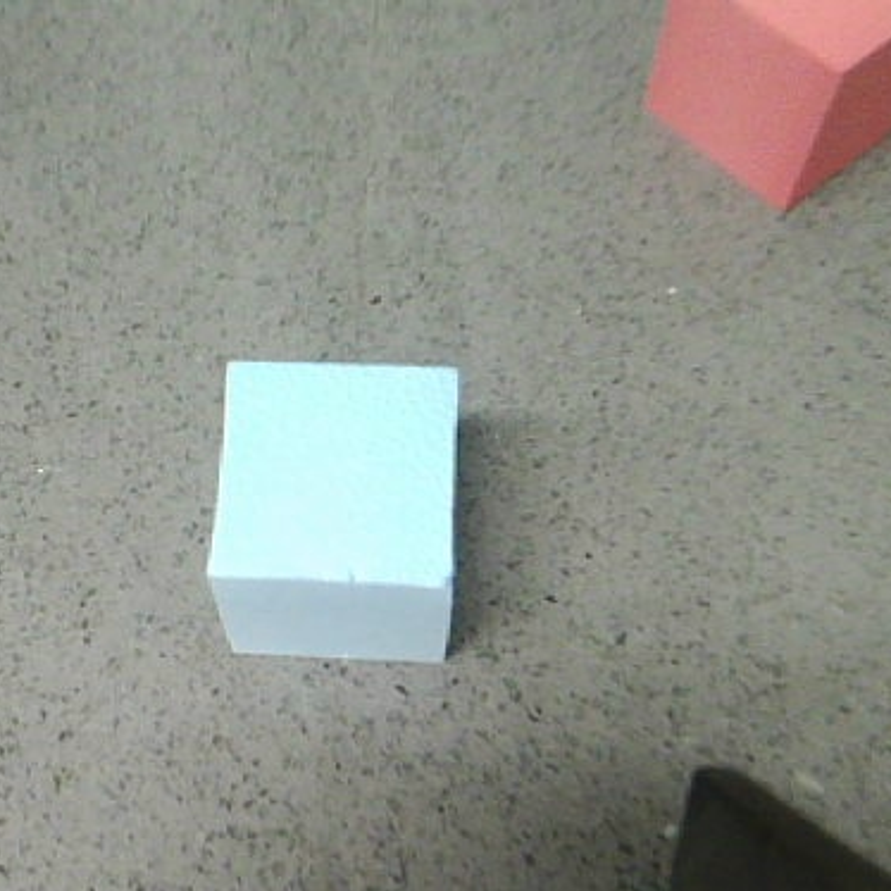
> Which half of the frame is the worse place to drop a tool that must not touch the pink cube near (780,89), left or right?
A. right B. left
A
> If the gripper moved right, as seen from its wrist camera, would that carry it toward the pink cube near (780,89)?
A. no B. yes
B
